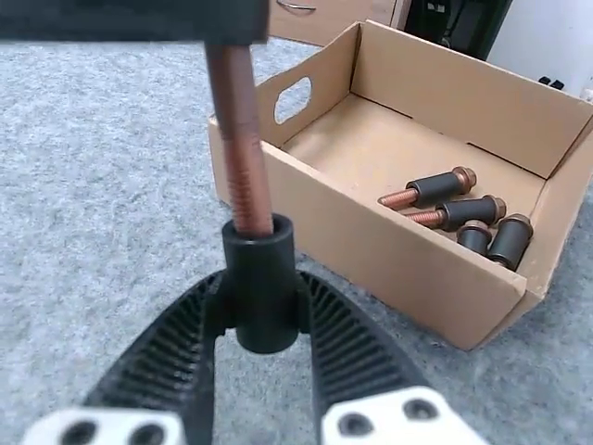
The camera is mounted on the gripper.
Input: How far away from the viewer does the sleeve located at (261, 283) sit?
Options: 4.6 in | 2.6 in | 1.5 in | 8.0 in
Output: 4.6 in
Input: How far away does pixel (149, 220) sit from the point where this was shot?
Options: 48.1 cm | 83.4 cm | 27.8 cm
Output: 27.8 cm
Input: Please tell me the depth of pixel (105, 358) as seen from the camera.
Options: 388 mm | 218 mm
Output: 218 mm
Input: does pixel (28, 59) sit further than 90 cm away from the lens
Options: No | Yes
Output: No
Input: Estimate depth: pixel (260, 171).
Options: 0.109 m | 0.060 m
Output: 0.109 m
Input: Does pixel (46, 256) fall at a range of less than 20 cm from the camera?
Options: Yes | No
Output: No
